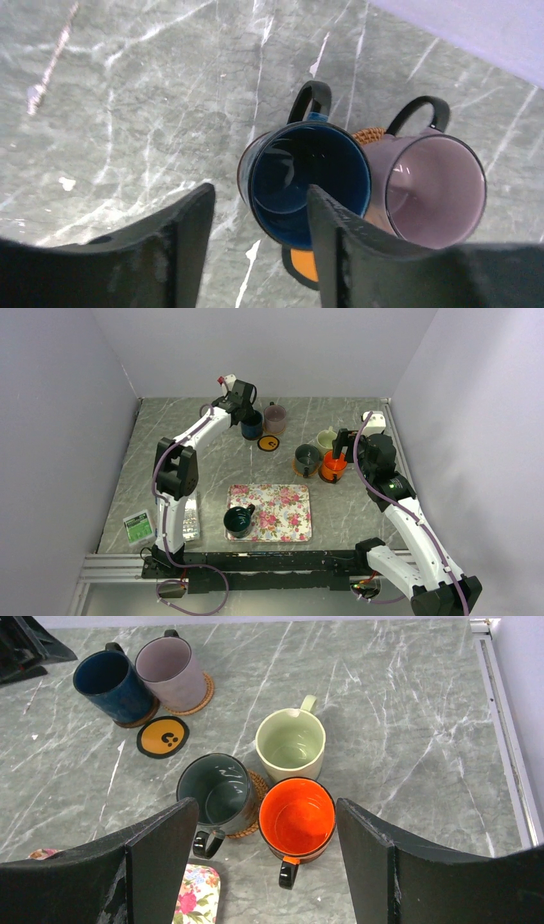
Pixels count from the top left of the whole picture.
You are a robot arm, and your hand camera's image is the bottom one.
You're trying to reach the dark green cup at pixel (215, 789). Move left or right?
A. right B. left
B.
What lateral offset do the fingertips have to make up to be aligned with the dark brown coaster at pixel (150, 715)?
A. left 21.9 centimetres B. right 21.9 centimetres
A.
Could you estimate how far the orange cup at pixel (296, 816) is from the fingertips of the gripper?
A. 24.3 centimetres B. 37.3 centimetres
A.
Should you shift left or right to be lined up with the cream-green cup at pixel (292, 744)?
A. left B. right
B.
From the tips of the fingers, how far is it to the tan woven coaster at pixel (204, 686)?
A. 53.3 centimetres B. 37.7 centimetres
B.
